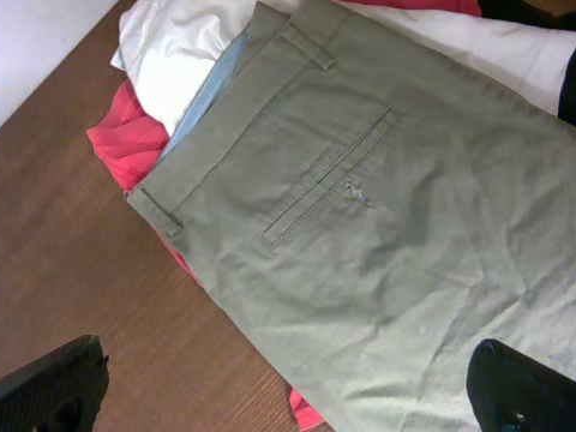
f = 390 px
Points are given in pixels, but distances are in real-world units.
- measured distance the spot at pixel [433, 91] to the spot at pixel [467, 72]: 0.027 metres
- farther from viewpoint the spot at pixel [436, 265] vs the spot at pixel [166, 389]: The spot at pixel [166, 389]
- depth of the spot at pixel [467, 72]: 0.277 metres
- range to the spot at pixel [255, 246]: 0.284 metres
- more distant: the spot at pixel [552, 351] or the spot at pixel [433, 91]: The spot at pixel [433, 91]
- the spot at pixel [485, 178] distance from viewpoint: 0.262 metres
- est. distance the spot at pixel [166, 389] to the spot at pixel [552, 351]: 0.277 metres
